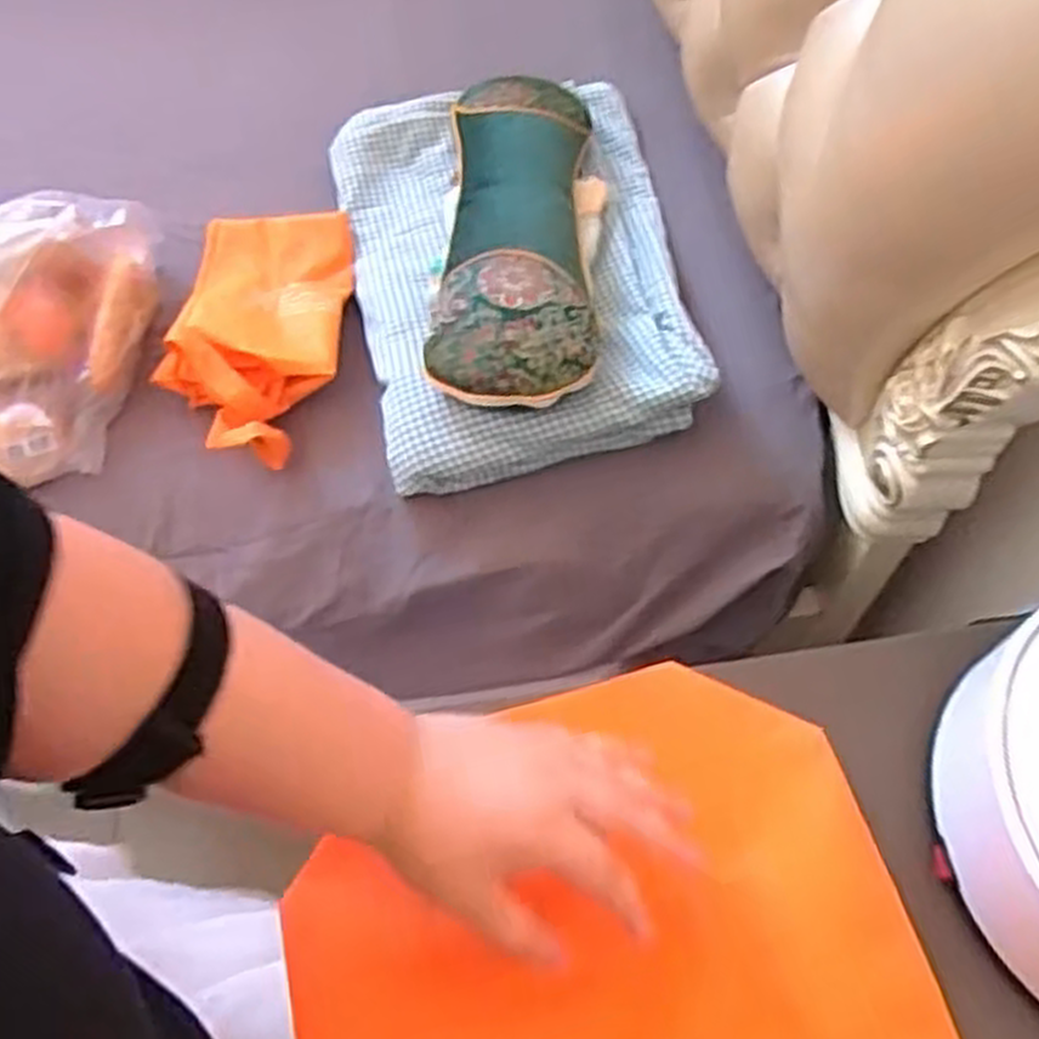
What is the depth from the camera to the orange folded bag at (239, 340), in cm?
91.7
